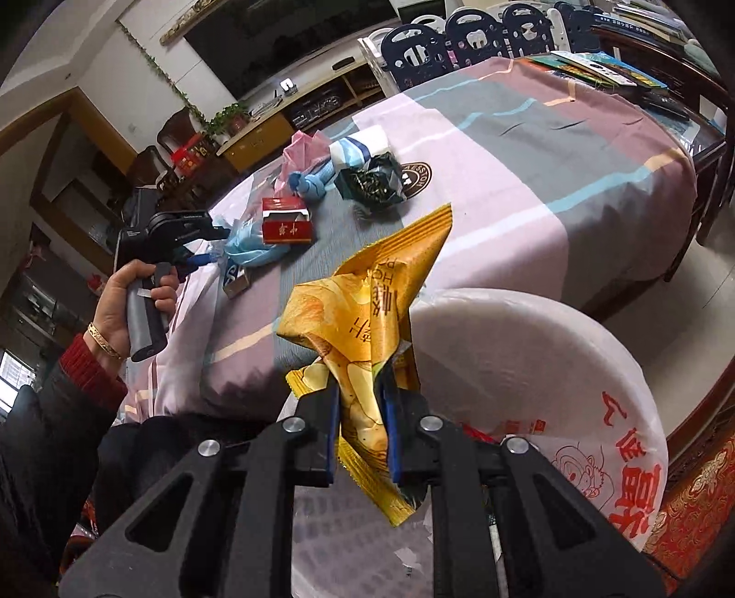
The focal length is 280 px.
### which of pixel column 404, row 110 and the white bag-lined bin at column 528, row 368 does the camera see from farther away
pixel column 404, row 110

### Figure out whether pixel column 413, row 441 or the table at column 573, row 152 is nearer the camera.
pixel column 413, row 441

### Where along the depth axis is pixel column 520, row 138, counting from the camera?
260 mm

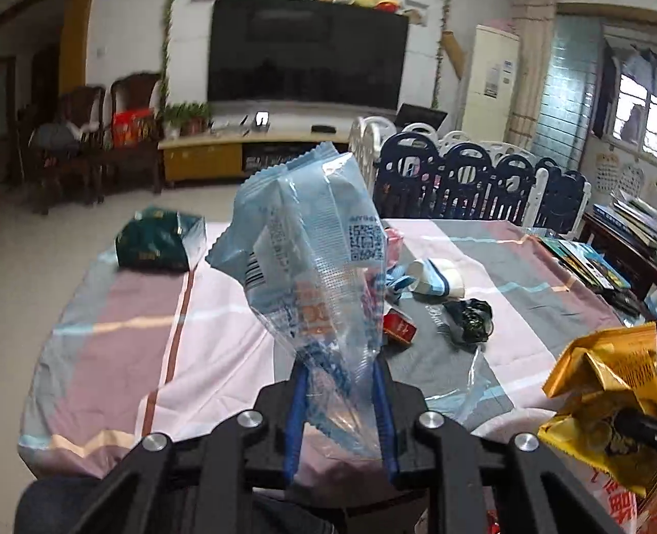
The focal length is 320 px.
### which of pixel column 366, row 99 and the dark green box at column 159, row 247 does the camera see from farther away
pixel column 366, row 99

### Figure out whether the black crumpled scrap at column 472, row 318 or pixel column 304, row 73 is nearer the camera.
the black crumpled scrap at column 472, row 318

### Where along the depth axis is pixel column 439, row 284, counting from the camera?
480 mm

